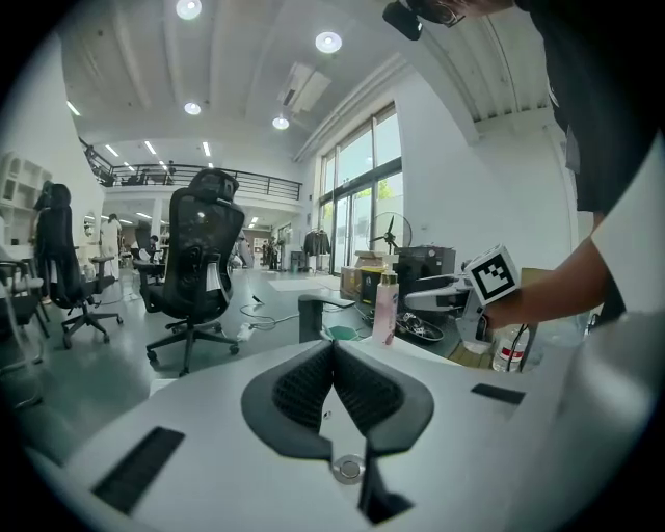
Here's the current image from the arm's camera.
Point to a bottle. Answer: (x=386, y=308)
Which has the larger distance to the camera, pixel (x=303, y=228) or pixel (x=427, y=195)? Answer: pixel (x=303, y=228)
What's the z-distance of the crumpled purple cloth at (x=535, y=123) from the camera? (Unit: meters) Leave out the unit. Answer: not found
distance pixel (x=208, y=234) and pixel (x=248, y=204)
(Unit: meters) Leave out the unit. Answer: 5.59
